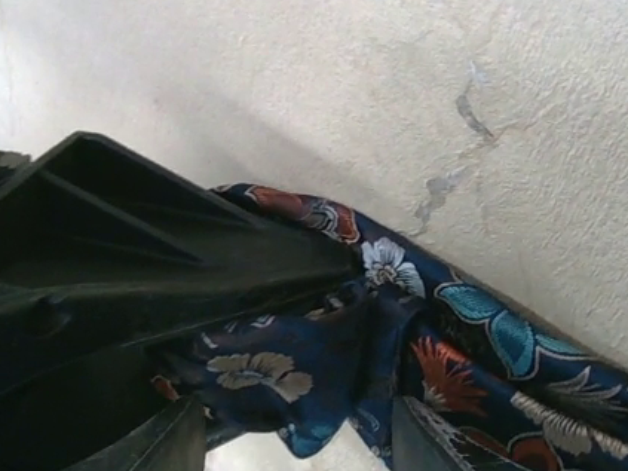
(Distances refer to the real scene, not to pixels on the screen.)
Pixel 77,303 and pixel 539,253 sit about 9.4 centimeters from each other.
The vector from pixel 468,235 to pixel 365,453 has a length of 9.1 centimeters.
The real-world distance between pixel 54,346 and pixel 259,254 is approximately 5.3 centimeters.
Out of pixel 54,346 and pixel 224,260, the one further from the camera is pixel 224,260.
